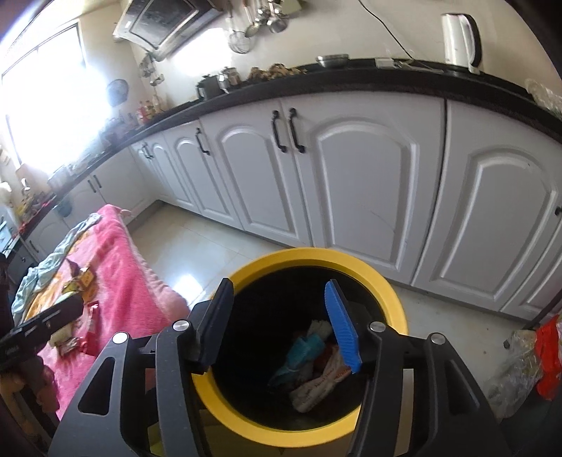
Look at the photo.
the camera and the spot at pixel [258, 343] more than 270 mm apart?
Yes
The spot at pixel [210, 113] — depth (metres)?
0.659 m
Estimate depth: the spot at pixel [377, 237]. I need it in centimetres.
60.0 cm
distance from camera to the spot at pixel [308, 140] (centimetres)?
52.4 cm
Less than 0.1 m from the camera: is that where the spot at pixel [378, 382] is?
Yes
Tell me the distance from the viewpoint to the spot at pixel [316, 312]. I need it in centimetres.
38.9 cm
